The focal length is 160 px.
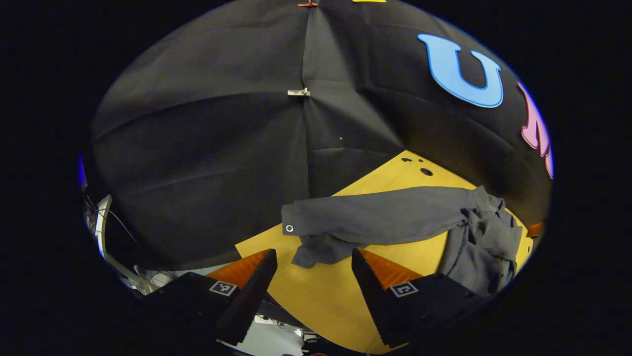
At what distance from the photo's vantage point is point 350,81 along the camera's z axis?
541 mm

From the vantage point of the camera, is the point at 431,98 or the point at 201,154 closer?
the point at 431,98

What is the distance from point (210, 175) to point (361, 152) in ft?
2.21

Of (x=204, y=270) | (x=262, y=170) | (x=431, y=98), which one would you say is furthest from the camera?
(x=204, y=270)

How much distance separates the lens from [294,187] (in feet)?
2.49

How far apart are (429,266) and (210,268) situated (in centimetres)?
121.8

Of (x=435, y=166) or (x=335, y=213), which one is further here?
(x=435, y=166)

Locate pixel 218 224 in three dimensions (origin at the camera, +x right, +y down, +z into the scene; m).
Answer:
(-0.481, 0.237, 0.651)

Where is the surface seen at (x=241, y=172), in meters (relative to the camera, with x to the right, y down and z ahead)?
(-0.305, -0.045, 0.596)

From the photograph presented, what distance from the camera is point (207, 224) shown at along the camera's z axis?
617 millimetres

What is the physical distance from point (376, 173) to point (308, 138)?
0.34 meters

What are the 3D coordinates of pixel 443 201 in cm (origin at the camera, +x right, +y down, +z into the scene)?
(35.2, 6.3, 32.8)

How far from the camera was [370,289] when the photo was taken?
85 millimetres

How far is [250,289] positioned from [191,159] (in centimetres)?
59.1

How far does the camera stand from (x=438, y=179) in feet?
1.46

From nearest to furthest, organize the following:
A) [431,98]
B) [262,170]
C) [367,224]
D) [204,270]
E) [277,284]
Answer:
[277,284] < [367,224] < [431,98] < [262,170] < [204,270]

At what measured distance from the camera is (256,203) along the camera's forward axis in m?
0.71

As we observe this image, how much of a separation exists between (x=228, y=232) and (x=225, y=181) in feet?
1.12

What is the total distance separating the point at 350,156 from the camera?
729 millimetres

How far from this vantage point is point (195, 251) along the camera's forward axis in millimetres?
640

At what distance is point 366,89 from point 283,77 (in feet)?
1.14

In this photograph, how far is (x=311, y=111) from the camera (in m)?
0.60

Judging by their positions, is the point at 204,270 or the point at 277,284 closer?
the point at 277,284
